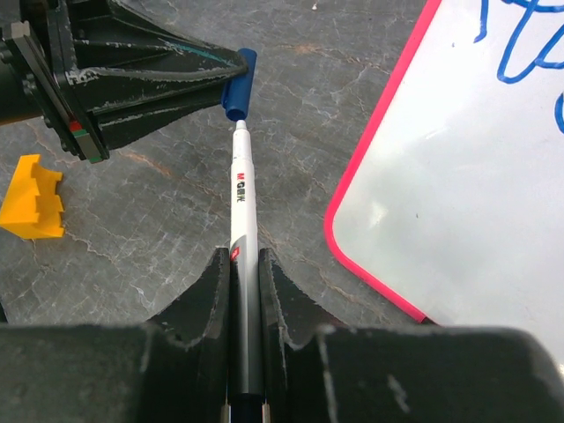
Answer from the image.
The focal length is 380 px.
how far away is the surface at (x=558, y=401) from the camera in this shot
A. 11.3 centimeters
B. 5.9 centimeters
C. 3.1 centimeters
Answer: C
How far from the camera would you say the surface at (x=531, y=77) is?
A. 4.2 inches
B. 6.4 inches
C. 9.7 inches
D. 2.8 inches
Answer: B
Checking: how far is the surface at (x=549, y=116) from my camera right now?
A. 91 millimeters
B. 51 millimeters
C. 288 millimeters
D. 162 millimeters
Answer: D
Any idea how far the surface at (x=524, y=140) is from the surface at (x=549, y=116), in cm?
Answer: 1.2 centimeters
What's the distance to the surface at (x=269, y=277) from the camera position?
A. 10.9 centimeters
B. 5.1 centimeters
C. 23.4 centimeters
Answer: A
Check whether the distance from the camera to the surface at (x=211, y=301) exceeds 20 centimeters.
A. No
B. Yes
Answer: A
